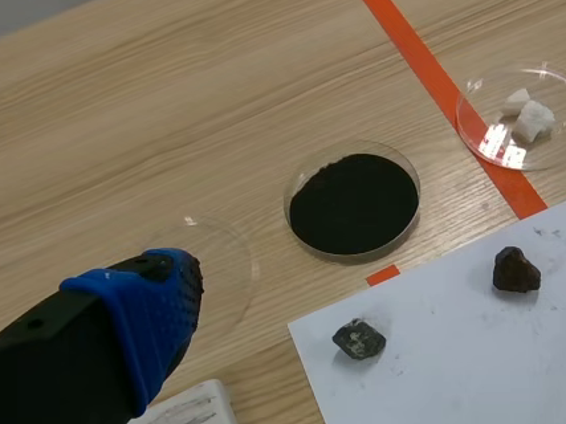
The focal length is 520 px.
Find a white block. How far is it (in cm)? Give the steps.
Position in the image: (534, 122)
Endpoints: (526, 140), (543, 105)
Apparent size = sqrt((543 - 526)^2 + (140 - 105)^2) = 39 px
Real size ≈ 2.6 cm
Depth = focal length * real size / apparent size = 520 * 2.6 / 39 = 34.7 cm
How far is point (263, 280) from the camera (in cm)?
32.4
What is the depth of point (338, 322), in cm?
30.5
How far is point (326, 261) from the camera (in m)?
0.324
